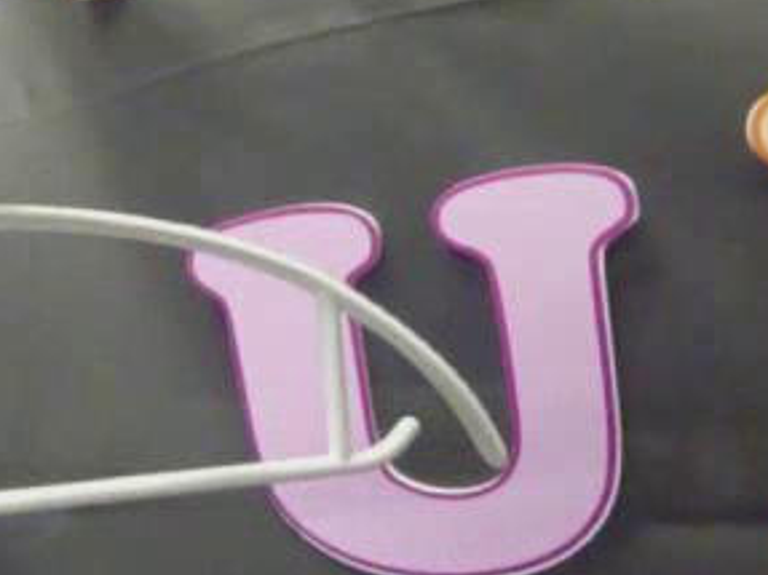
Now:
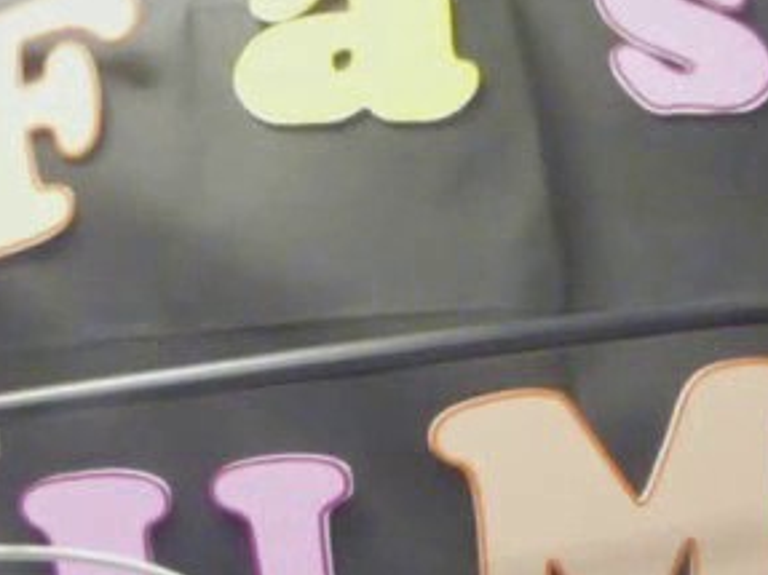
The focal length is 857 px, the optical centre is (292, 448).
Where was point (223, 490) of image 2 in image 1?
[453, 220]
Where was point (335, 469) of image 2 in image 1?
[612, 183]
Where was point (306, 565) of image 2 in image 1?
[573, 329]
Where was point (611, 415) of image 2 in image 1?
out of view
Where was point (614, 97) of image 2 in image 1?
out of view
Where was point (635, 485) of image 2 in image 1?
out of view
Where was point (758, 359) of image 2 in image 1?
out of view
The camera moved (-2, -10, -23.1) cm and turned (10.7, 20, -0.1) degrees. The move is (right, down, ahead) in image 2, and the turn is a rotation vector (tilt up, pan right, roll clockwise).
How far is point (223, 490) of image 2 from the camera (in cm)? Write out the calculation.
Same point in image 1: (453, 220)
Lens distortion: too large to triangulate
Depth ≈ 75.6 cm
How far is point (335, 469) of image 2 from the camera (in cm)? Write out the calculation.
Same point in image 1: (612, 183)
Lens distortion: too large to triangulate
Depth ≈ 74.1 cm
